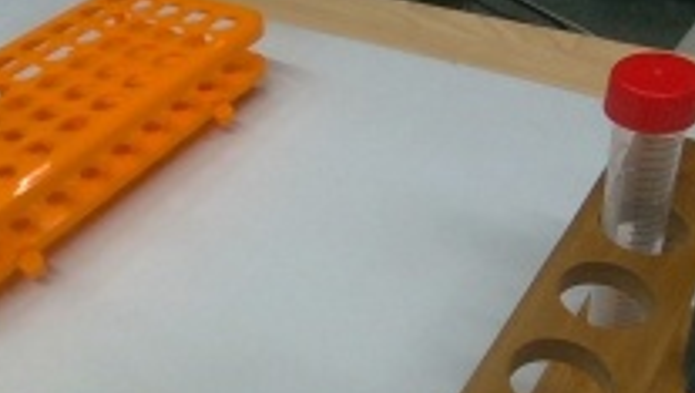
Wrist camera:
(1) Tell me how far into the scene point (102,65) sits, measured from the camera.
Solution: About 37.7 cm
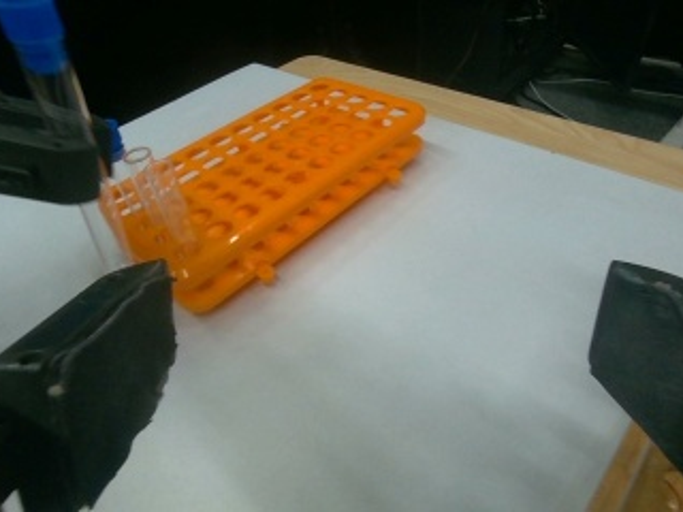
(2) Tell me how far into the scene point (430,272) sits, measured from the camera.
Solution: About 30.7 cm
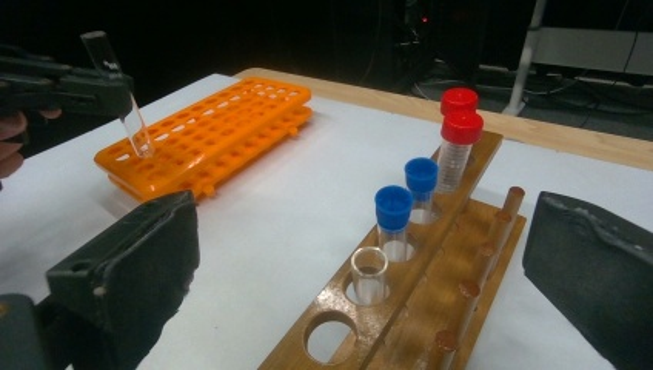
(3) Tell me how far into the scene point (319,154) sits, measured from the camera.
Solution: About 40.4 cm
